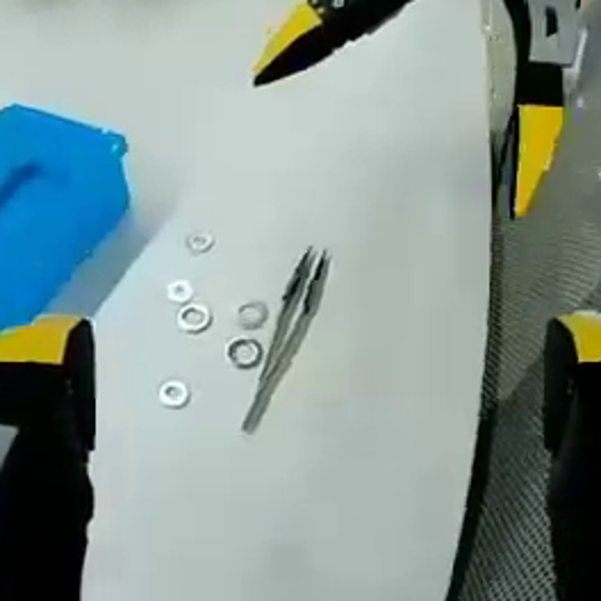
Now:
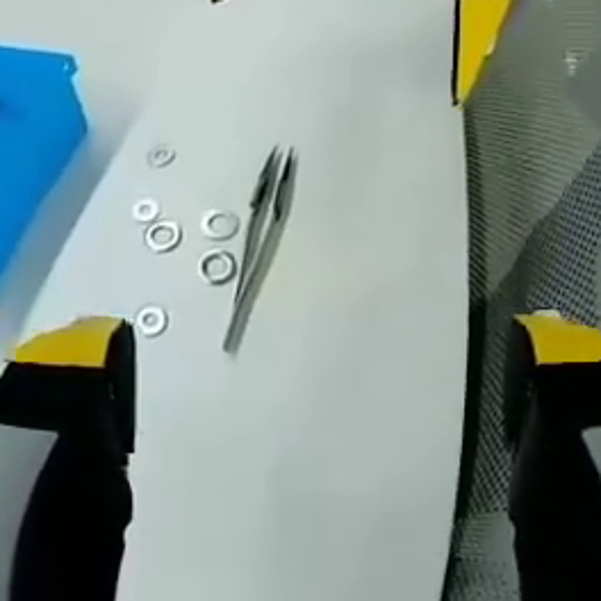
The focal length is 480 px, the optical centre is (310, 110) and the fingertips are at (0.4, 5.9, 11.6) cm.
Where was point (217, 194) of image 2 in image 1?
[250, 285]
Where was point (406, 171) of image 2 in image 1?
[431, 279]
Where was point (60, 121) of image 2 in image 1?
[104, 195]
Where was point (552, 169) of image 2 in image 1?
[568, 284]
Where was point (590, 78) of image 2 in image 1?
out of view
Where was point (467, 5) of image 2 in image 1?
[526, 123]
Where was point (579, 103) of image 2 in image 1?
[596, 220]
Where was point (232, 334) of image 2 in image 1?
[252, 416]
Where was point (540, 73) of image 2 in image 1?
[568, 190]
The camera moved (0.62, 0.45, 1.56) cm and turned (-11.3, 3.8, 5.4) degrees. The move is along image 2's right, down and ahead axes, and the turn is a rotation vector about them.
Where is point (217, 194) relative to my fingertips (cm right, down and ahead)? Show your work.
In image 1: (250, 285)
Lens distortion: small
Corrected for the turn = (250, 285) rotated by (11.3, -3.8, -5.4) degrees = (233, 191)
Shift in x = 233 - 217 = 16 px
Pixels from centre = 233 - 310 = -77 px
Depth = (focal length × move right - pixels from centre × move ahead) / shift = (480 × 0.62 - (-77) × 1.56) / 16 = (297.6 - (-120.12)) / 16 = 417.72 / 16 = 26.1 cm
Right of the camera ≈ -5.2 cm
Down from the camera ≈ 4.7 cm
From the fingertips = (right, down, depth) - fingertips = (-5.2, 4.7, 26.1) - (0.4, 5.9, 11.6) = (-5.6, -1.2, 14.5) cm
Between the fingers? no
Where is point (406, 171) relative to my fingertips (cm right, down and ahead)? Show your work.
In image 1: (431, 279)
Lens distortion: too large to triangulate
Depth ≈ 26.5 cm
Right of the camera = (x - centre x) × depth / focal length = (406 - 310) × 26.5 / 480 = 5.3 cm
Down from the camera = (y - centre y) × depth / focal length = (171 - 110) × 26.5 / 480 = 3.4 cm
From the fingertips = (right, down, depth) - fingertips = (5.3, 3.4, 26.5) - (0.4, 5.9, 11.6) = (4.9, -2.5, 14.9) cm
Between the fingers? no
